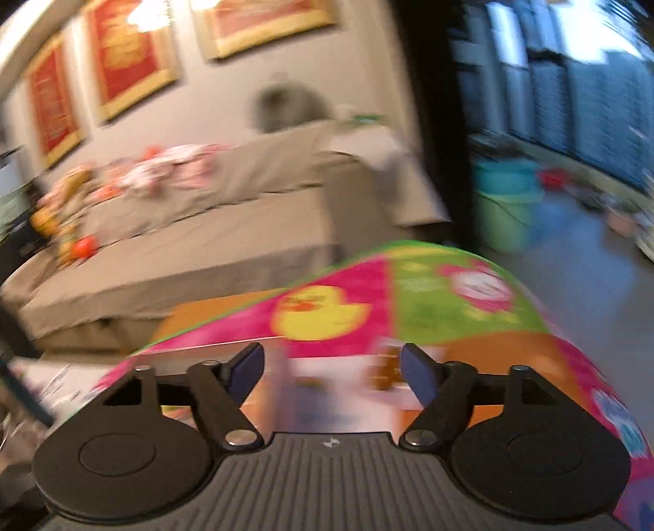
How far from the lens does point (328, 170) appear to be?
0.731 metres

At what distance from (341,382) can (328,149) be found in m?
0.699

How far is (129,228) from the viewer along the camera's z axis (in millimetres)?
1523

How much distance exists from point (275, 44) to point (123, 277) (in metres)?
1.309

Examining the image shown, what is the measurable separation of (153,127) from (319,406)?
6.139 ft

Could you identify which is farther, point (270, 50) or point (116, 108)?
point (116, 108)

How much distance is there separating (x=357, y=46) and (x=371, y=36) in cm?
40.8

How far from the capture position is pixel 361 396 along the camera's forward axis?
276 millimetres

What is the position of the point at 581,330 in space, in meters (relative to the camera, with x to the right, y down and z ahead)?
(0.960, 0.210, 0.861)

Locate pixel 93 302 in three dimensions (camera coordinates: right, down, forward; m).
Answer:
(-1.062, 0.121, 1.053)

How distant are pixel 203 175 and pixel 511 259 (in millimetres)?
1574

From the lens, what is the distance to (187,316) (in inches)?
19.17

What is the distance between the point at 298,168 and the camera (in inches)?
51.21

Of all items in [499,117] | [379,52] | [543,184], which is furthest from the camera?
[499,117]

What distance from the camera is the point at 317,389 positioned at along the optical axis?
0.972 feet

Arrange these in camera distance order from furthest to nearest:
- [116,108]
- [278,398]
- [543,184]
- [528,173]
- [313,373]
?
[543,184] → [116,108] → [528,173] → [313,373] → [278,398]

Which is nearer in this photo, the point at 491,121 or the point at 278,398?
the point at 278,398

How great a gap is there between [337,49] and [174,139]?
3.387 feet

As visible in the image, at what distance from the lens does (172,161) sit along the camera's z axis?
131.3cm

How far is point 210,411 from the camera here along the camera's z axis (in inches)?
2.57

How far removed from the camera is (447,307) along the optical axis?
13.48 inches

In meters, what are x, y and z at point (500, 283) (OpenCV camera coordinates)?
(0.227, 0.011, 0.366)

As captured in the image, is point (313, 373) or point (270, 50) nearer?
point (313, 373)
